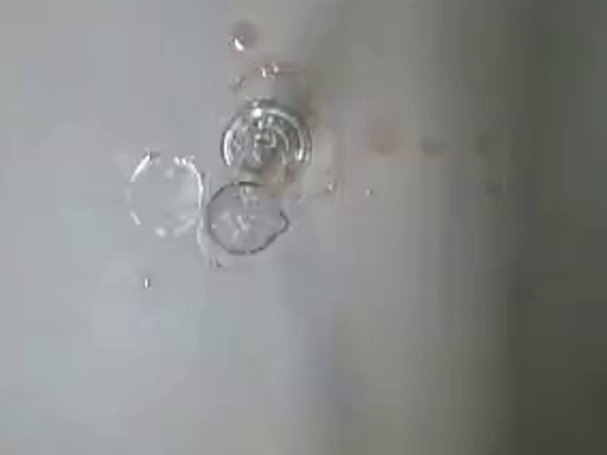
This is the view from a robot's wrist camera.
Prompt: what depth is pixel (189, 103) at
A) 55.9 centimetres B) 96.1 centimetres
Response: A

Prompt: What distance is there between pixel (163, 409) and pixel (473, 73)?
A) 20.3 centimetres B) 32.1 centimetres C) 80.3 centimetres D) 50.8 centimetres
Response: B

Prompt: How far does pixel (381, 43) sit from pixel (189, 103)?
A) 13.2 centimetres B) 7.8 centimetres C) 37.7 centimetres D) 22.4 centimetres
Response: A

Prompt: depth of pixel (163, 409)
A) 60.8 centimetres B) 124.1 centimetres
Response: A

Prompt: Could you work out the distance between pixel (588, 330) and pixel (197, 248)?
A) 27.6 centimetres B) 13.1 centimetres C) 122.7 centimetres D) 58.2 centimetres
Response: A

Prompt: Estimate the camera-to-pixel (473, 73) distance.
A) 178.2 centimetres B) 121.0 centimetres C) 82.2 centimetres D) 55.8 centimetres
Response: D

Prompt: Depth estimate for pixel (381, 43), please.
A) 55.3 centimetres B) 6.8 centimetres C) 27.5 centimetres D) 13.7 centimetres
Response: A

